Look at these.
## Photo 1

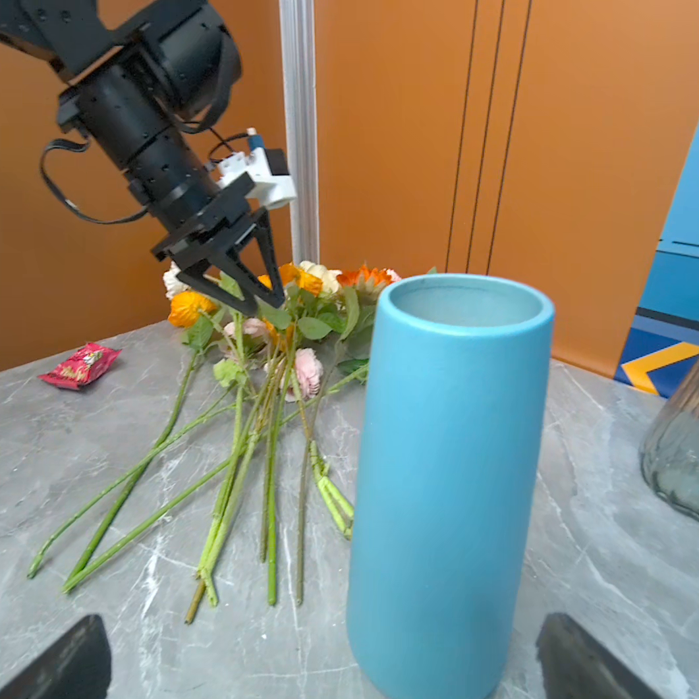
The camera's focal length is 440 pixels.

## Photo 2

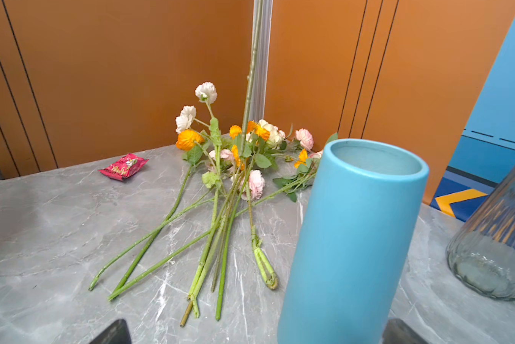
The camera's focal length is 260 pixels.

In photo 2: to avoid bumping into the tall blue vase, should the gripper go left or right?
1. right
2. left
2
